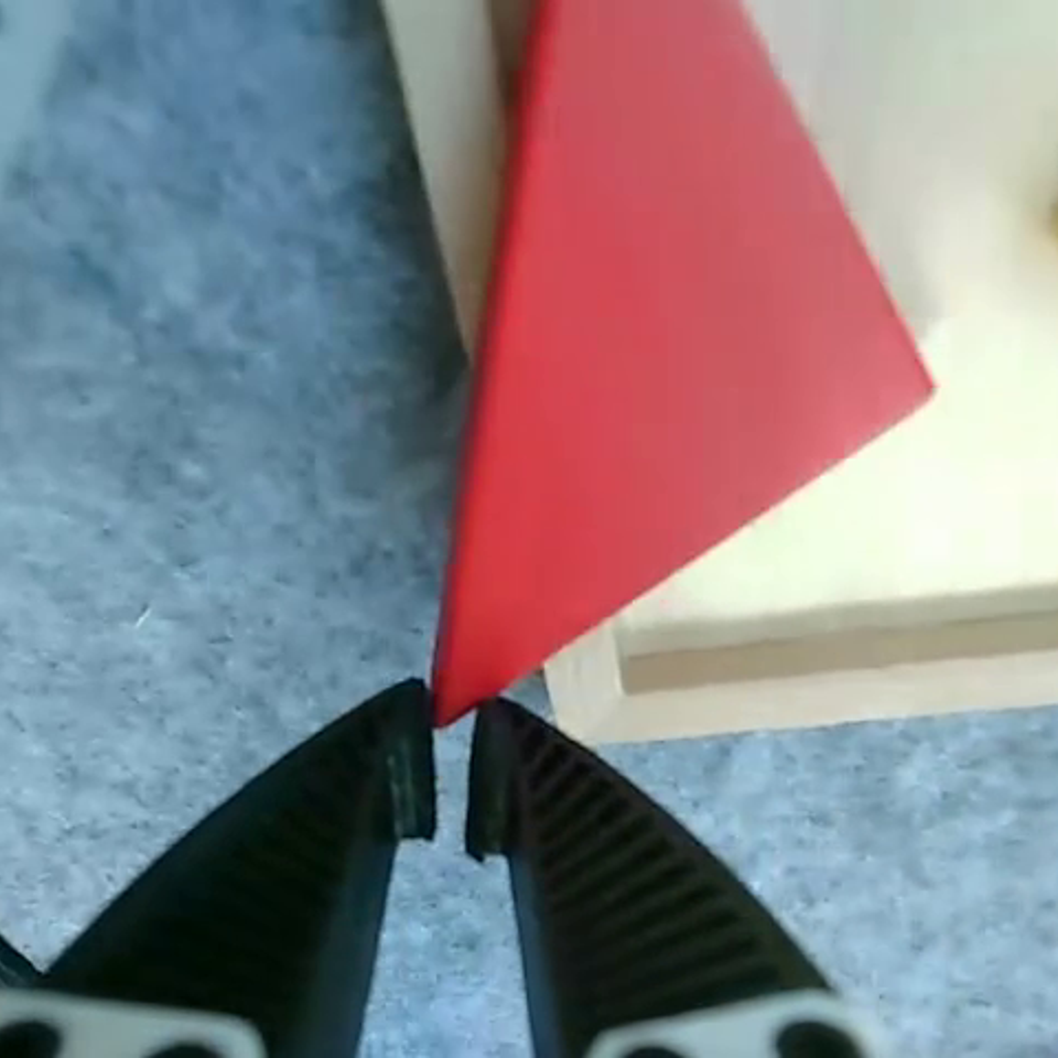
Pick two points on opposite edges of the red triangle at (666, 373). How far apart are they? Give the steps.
Physical size ≈ 5.1 cm
Edge pixels: (478, 347), (912, 409)
Size in pixels = √((912 - 478)² + (409 - 347)²) = 438 px
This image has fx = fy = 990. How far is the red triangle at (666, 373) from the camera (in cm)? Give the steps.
Distance from the camera = focal length × physical size / size in pixels = 990 × 5.1 / 438 = 11.5 cm
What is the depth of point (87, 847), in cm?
17.5
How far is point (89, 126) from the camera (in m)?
0.106
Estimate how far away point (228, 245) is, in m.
0.112
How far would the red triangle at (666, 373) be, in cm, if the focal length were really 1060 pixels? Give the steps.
Distance from the camera = focal length × physical size / size in pixels = 1060 × 5.1 / 438 = 12.3 cm
